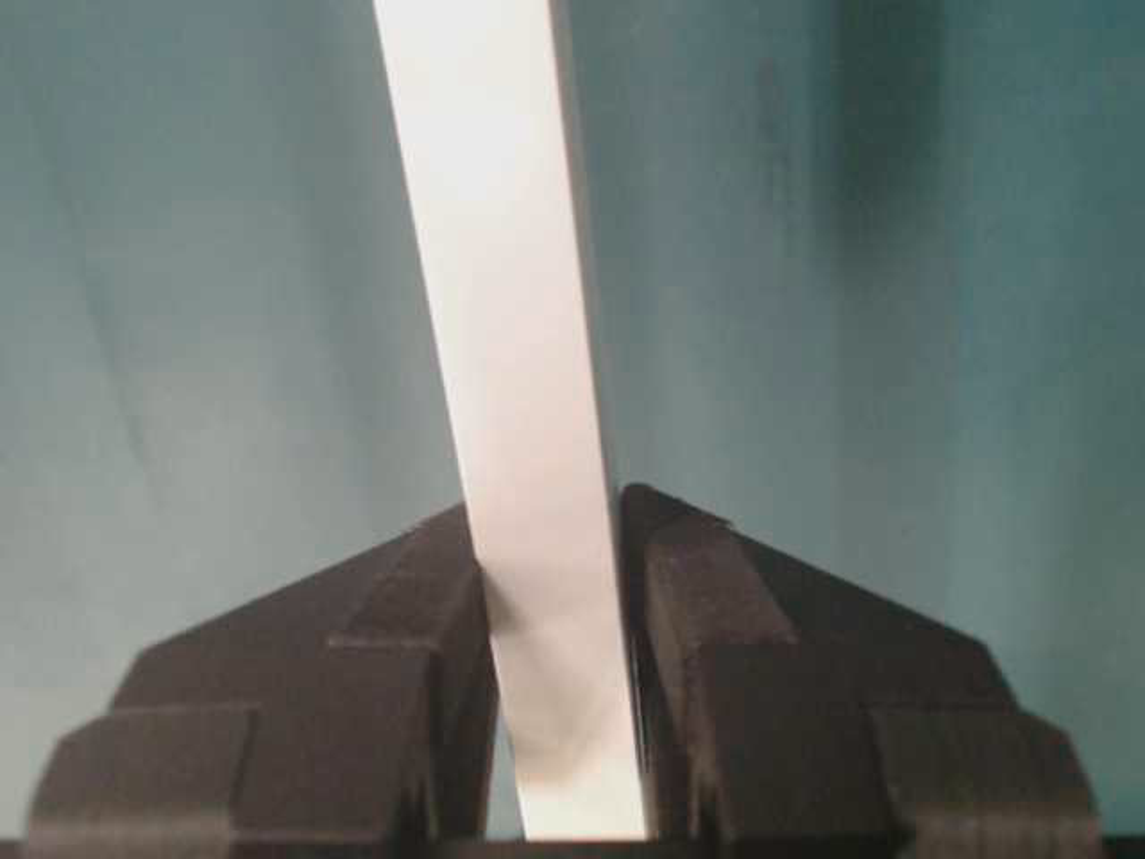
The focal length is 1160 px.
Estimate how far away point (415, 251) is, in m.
0.34
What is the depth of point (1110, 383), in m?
0.34
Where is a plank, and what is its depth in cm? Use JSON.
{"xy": [521, 414], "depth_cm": 11.7}
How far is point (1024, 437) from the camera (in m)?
0.35
